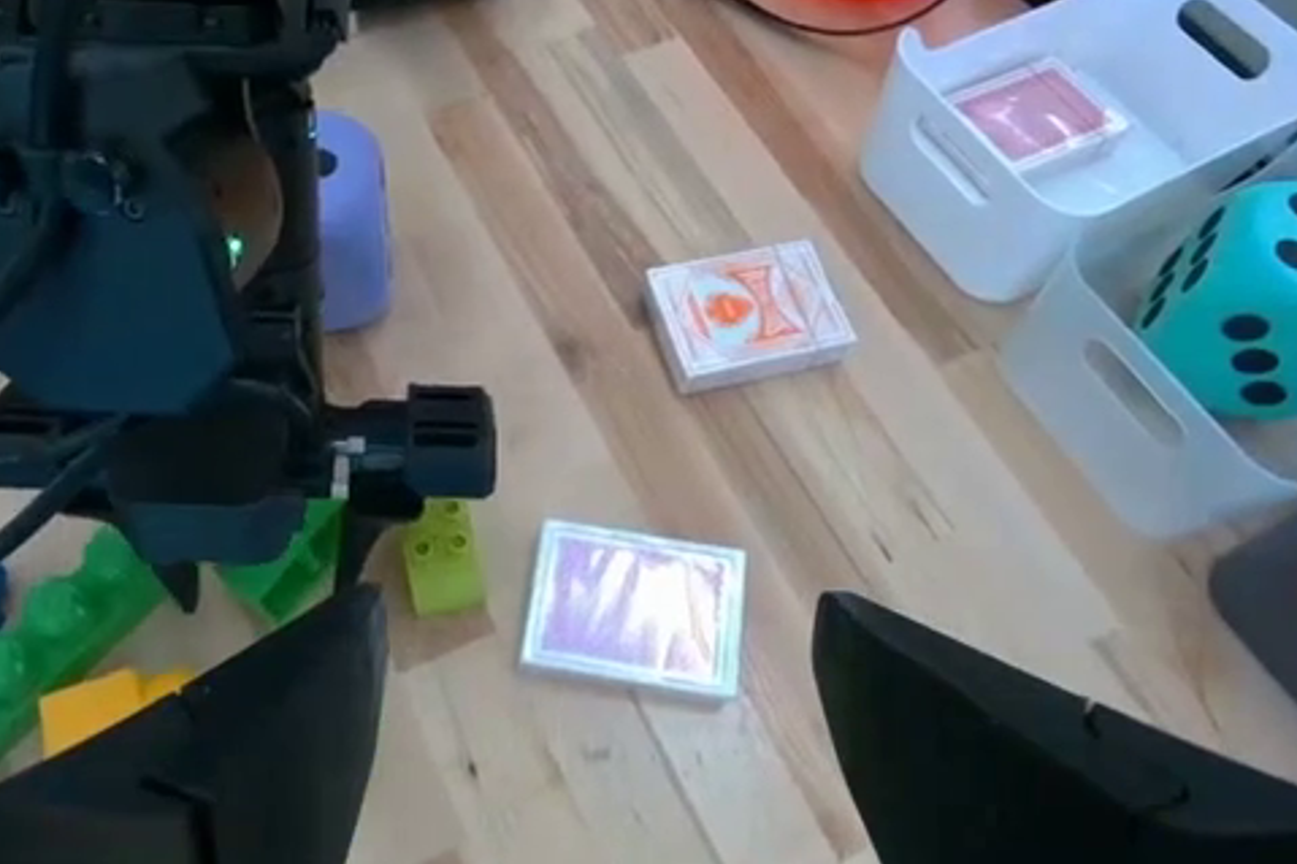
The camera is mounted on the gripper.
width of the pink-backed playing card located at <637, 594>? In inches, please.
roughly 3.5 in

How far does the green brick located at <277, 586> lie from the point of view of this shot? In inches, please.
roughly 15.0 in

In this picture, how far from the camera is the small lime-green plastic brick located at <445, 572>? In inches, please.
roughly 15.3 in

